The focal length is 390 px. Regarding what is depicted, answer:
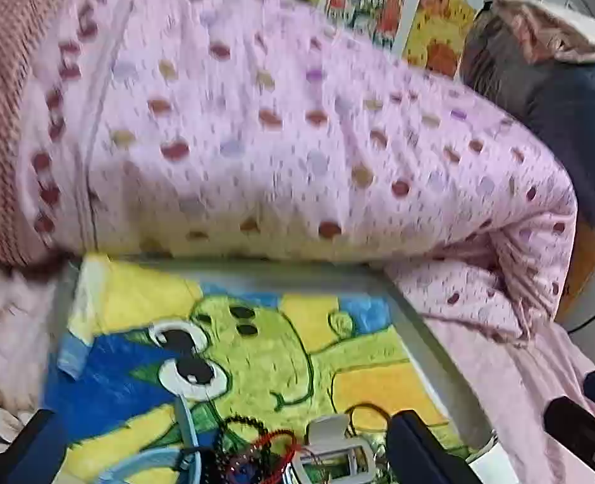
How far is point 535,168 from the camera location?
0.39 metres

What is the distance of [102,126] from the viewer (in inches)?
9.93

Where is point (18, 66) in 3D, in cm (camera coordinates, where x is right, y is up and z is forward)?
(-20.4, 15.0, 22.3)

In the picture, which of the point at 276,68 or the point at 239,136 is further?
the point at 276,68

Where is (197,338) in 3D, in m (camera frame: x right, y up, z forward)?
(-0.085, -0.082, 0.317)

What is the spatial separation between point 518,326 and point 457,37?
111.9 cm

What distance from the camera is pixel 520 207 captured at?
0.40 metres

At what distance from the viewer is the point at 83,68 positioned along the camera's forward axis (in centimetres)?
25.1

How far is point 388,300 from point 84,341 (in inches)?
12.91

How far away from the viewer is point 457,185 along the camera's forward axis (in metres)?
0.35

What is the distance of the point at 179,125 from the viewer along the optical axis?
27.3 centimetres

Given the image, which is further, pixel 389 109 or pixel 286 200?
pixel 389 109

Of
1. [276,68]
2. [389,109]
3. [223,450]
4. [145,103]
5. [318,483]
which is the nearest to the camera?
[318,483]

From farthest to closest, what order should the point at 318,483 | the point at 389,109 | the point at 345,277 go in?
the point at 345,277, the point at 389,109, the point at 318,483

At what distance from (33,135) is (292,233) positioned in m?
0.22

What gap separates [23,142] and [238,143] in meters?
0.16

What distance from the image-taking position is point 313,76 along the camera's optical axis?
340 mm

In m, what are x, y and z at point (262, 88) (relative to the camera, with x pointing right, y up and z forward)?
(-0.025, 0.131, 0.314)

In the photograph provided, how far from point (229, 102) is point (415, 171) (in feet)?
0.56

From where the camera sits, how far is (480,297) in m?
0.49

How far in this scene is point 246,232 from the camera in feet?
1.05

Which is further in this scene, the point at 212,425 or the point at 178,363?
the point at 178,363

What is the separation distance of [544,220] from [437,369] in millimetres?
254
